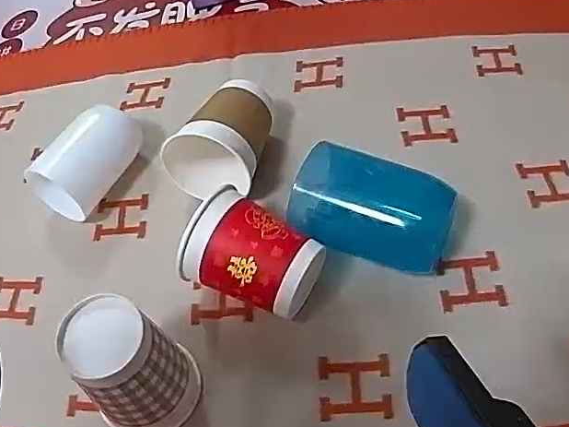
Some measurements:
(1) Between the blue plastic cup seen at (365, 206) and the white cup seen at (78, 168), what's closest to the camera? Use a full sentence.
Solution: Between the blue plastic cup seen at (365, 206) and the white cup seen at (78, 168), the one more in the foreground is the blue plastic cup.
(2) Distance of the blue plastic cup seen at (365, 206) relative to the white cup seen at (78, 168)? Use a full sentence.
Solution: The blue plastic cup seen at (365, 206) lies at a distance from the white cup seen at (78, 168) of about 0.232 m.
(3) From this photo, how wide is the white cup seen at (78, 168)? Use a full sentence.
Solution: The white cup seen at (78, 168) is roughly 0.063 m across.
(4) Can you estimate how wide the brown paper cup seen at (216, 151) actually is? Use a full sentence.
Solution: The brown paper cup seen at (216, 151) has a width of 0.063 m.
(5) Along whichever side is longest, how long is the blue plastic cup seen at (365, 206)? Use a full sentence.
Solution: In the real world, the longest dimension of the blue plastic cup seen at (365, 206) is about 0.109 m.
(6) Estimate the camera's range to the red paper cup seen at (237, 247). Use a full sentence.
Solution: The estimated depth of the red paper cup seen at (237, 247) from the camera is 0.357 m.
